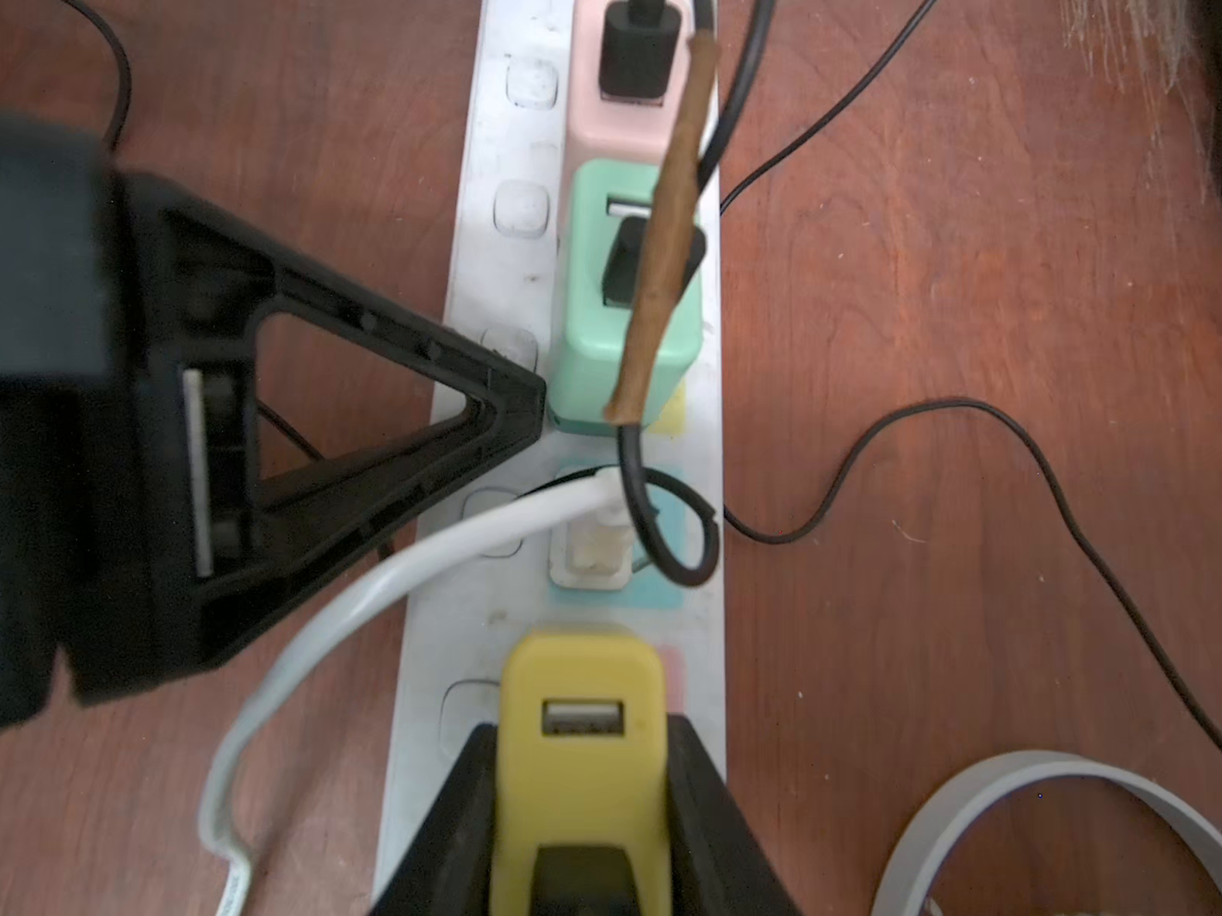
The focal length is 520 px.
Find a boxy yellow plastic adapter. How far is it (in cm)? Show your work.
Location: (580, 743)
Endpoints: (496, 777), (665, 777)
Size in pixels = 665 - 496 = 169 px
Physical size: about 2.5 cm
Distance from the camera = focal length * physical size / size in pixels = 520 * 2.5 / 169 = 7.7 cm
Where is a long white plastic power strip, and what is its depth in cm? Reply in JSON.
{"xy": [477, 607], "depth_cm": 14.8}
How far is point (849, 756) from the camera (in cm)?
15.2
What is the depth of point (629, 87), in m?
0.121
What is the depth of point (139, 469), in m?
0.066
